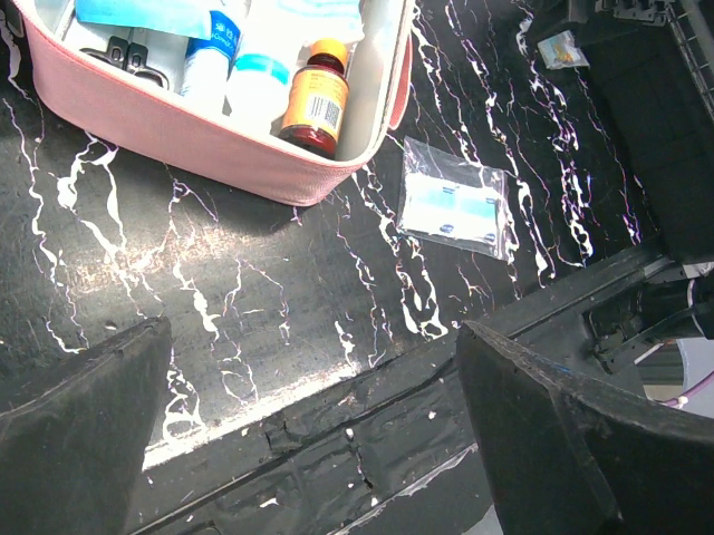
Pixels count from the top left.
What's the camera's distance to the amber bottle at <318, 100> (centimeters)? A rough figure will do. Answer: I'd say 35cm.
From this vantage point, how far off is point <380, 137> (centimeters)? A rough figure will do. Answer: I'd estimate 32cm.
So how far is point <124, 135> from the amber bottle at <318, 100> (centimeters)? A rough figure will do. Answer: Estimated: 13cm.
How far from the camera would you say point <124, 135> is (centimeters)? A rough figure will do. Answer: The camera is 30cm from point <124, 135>.
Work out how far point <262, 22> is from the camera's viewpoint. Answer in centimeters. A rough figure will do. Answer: The depth is 34cm.
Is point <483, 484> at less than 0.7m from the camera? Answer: Yes
